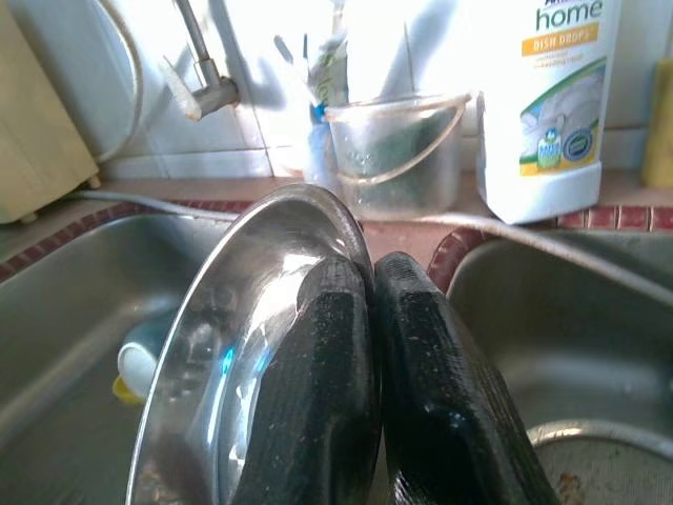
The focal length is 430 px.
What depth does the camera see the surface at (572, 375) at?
14.5 in
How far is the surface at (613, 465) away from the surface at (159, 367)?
11.7 in
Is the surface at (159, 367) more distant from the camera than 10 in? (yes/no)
no
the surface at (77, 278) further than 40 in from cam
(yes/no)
no
